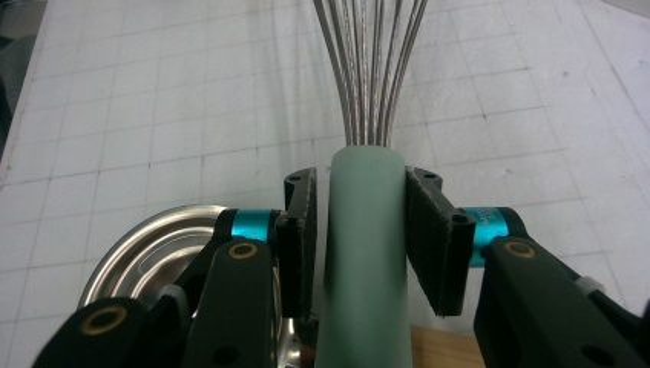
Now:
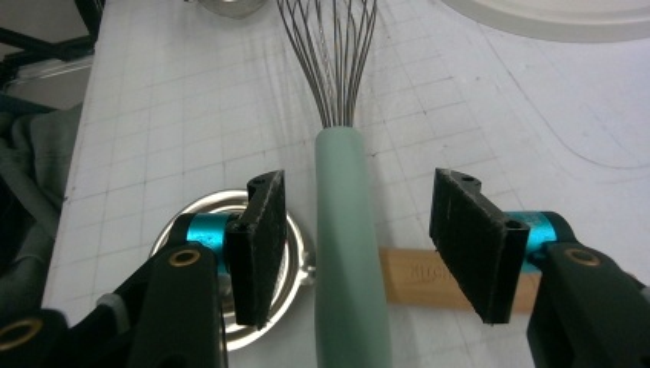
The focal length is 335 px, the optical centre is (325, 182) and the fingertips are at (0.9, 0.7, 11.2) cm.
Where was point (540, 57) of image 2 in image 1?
out of view
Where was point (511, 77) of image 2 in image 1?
[615, 76]
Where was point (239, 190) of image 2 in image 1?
[216, 207]
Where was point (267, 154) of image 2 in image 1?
[262, 151]
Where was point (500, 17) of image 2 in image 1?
out of view
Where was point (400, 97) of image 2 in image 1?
[452, 89]
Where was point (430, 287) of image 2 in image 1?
out of view
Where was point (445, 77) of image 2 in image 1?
[519, 67]
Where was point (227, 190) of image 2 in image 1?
[202, 201]
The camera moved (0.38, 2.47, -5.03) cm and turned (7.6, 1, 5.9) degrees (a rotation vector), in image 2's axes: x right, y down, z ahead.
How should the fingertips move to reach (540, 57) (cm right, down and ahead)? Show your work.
Same point in image 1: out of view, so can't triangulate
Depth by eye ≈ 19.6 cm
Right of the camera = (x − centre x) × depth ÷ focal length = (540 − 325) × 19.6 ÷ 335 = 12.6 cm
Down from the camera = (y − centre y) × depth ÷ focal length = (57 − 182) × 19.6 ÷ 335 = -7.3 cm
From the fingertips = (right, down, depth) − fingertips = (12.6, -7.3, 19.6) − (0.9, 0.7, 11.2) = (11.7, -8.0, 8.4) cm
If I closed now, would that point be between the fingertips? no
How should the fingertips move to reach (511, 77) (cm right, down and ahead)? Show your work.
Same point in image 1: (615, 76)
Lens distortion: small
Corrected for the turn = (615, 76) rotated by (-7.6, -1, -5.9) degrees = (585, 97)
Shift in x = 585 − 511 = 74 px
Pixels from centre = 585 − 325 = 260 px
Depth = (focal length × move right − pixels from centre × move ahead) ÷ shift = (335 × 0.38 − 260 × (-5.03)) ÷ 74 = (127.3 − (-1307.8)) ÷ 74 = 1435.1 ÷ 74 = 19.4 cm
Right of the camera = (x − centre x) × depth ÷ focal length = (511 − 325) × 19.4 ÷ 335 = 10.8 cm
Down from the camera = (y − centre y) × depth ÷ focal length = (77 − 182) × 19.4 ÷ 335 = -6.1 cm
From the fingertips = (right, down, depth) − fingertips = (10.8, -6.1, 19.4) − (0.9, 0.7, 11.2) = (9.9, -6.8, 8.2) cm
If I closed now, would that point be between the fingertips? no
